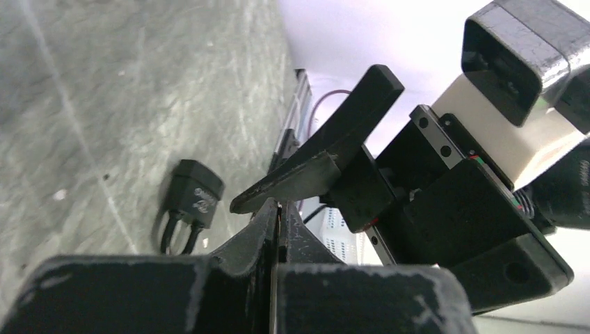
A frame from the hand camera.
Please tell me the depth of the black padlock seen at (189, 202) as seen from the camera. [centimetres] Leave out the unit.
26
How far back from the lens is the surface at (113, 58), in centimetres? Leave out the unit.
22
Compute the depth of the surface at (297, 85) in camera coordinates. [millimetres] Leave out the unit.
645
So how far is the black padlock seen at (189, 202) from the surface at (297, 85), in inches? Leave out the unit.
18
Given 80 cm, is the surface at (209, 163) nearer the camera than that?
Yep
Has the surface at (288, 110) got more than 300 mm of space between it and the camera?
Yep
